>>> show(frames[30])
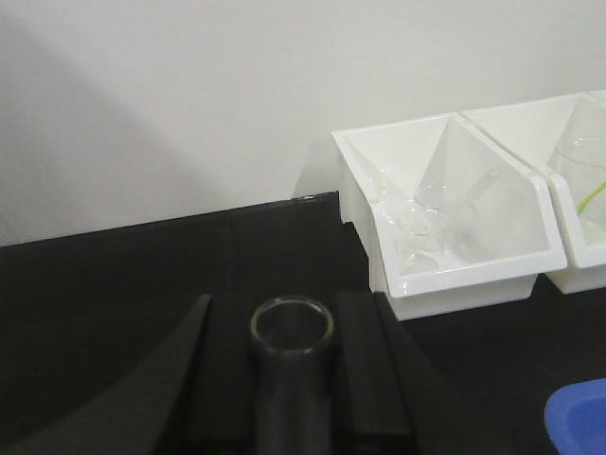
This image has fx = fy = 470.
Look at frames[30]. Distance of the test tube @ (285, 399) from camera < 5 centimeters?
No
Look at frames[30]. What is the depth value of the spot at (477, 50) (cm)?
Approximately 59.1 centimeters
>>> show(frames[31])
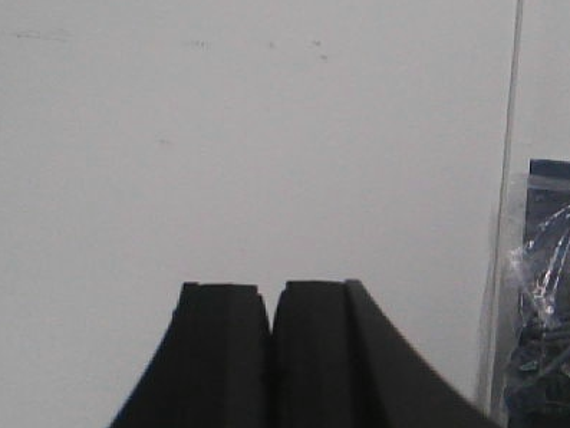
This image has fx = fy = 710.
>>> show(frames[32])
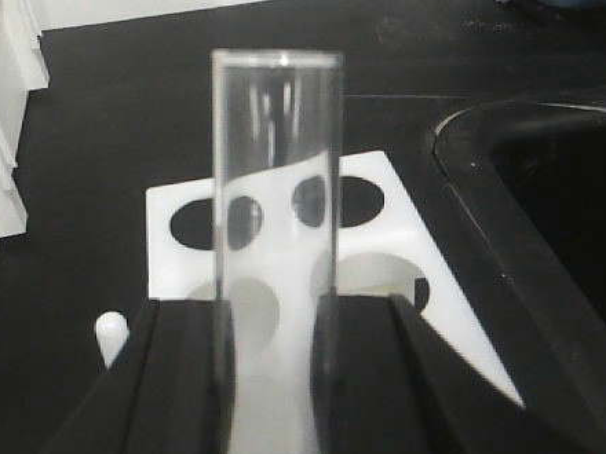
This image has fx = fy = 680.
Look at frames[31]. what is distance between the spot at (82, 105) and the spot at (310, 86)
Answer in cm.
Approximately 26.4 centimeters
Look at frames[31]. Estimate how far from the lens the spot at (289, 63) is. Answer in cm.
Approximately 82.0 centimeters
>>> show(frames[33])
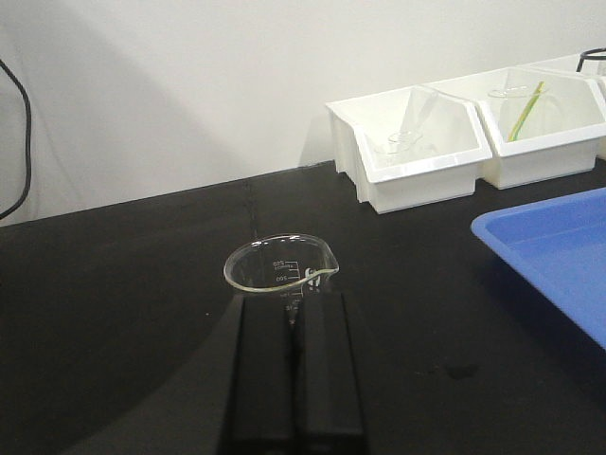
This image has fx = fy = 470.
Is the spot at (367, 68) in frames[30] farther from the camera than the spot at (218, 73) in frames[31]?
No
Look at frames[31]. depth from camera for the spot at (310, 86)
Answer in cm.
Approximately 82.5 centimeters
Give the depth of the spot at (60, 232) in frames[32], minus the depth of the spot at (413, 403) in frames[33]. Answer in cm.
24.2 centimeters
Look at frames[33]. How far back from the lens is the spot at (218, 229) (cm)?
Approximately 64.4 centimeters
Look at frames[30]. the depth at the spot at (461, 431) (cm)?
Approximately 6.9 centimeters
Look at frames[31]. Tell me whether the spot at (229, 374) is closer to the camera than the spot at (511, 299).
Yes
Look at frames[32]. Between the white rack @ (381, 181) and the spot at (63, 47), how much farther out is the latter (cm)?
Approximately 19.8 centimeters
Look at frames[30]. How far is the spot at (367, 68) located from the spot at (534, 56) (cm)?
Approximately 22.0 centimeters
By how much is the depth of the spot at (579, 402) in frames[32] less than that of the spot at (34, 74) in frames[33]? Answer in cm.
48.1 centimeters
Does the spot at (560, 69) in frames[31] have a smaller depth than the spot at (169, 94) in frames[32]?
No
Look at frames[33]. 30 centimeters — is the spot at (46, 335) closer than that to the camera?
No
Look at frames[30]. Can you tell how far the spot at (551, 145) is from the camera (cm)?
Approximately 58.8 centimeters
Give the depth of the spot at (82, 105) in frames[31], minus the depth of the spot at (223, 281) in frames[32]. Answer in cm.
69.8 centimeters
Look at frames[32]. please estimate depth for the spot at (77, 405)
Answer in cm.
Approximately 25.1 centimeters
